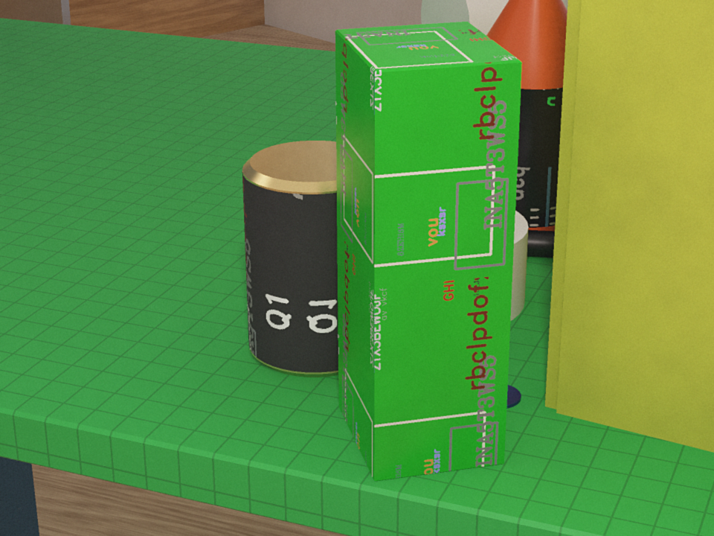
**Question:** How far away does the can located at (292, 257) sit from the point where this was shot? In mm, please.
**Answer:** approx. 715 millimetres

**Question:** depth of the spot at pixel (213, 157) relative to the spot at pixel (207, 386), how much more
In mm, please.
**Answer:** approx. 339 millimetres

**Question:** how far away is the can located at (292, 257) from the box located at (425, 243)
In mm, please.
**Answer:** approx. 124 millimetres

